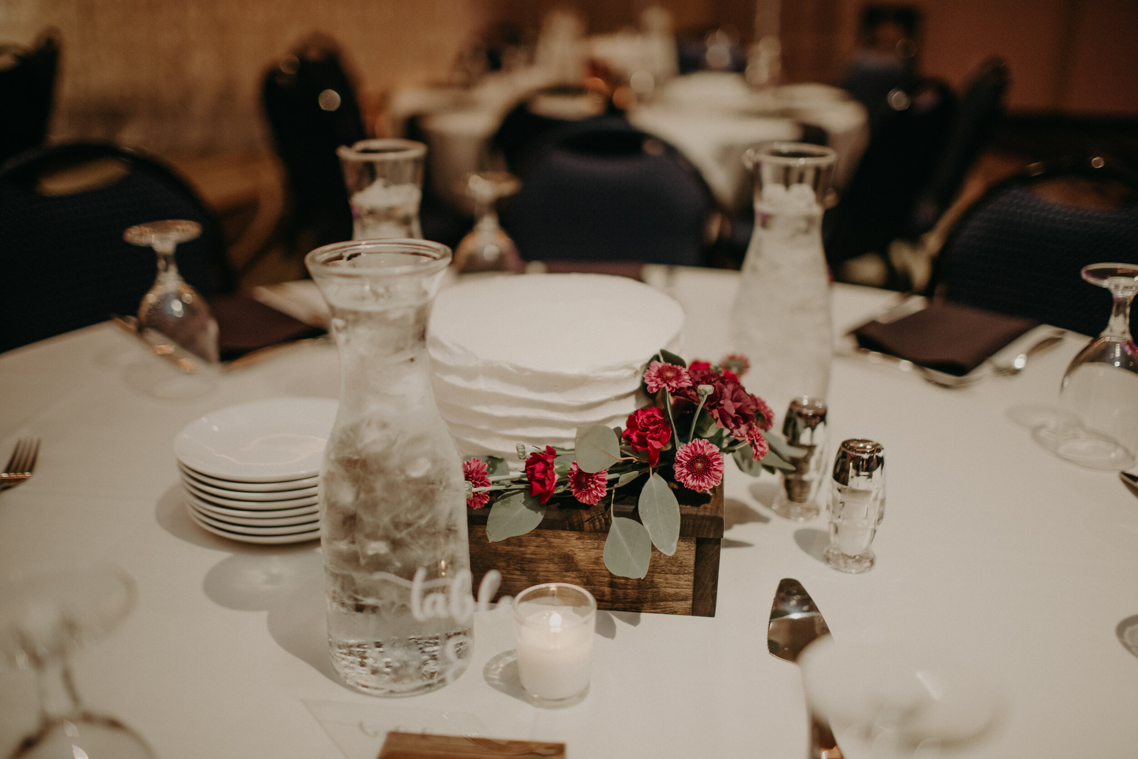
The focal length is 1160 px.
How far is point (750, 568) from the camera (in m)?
0.816
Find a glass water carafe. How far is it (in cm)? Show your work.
Location: (390, 478)
Endpoints: (377, 242), (404, 693)
Size in the image = sqrt((404 - 377)^2 + (693 - 242)^2) = 452 px
True size: about 26.1 cm
Depth = focal length * true size / size in the image = 1160 * 26.1 / 452 = 67.0 cm
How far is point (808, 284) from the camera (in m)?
0.953
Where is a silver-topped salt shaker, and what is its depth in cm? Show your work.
Location: (856, 504)
Endpoints: (848, 571), (863, 440)
Size in the image = sqrt((863 - 848)^2 + (571 - 440)^2) = 132 px
True size: about 9.1 cm
Depth = focal length * true size / size in the image = 1160 * 9.1 / 132 = 80.0 cm
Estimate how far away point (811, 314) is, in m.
0.950
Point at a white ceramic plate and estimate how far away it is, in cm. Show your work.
Location: (258, 440)
Endpoints: (174, 453), (331, 428)
Size in the image = sqrt((331 - 174)^2 + (453 - 428)^2) = 159 px
True size: about 12.3 cm
Depth = focal length * true size / size in the image = 1160 * 12.3 / 159 = 89.7 cm
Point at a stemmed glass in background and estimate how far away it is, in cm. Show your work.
Location: (174, 290)
Endpoints: (153, 222), (195, 354)
Size in the image = sqrt((195 - 153)^2 + (354 - 222)^2) = 139 px
True size: about 13.0 cm
Depth = focal length * true size / size in the image = 1160 * 13.0 / 139 = 108.5 cm
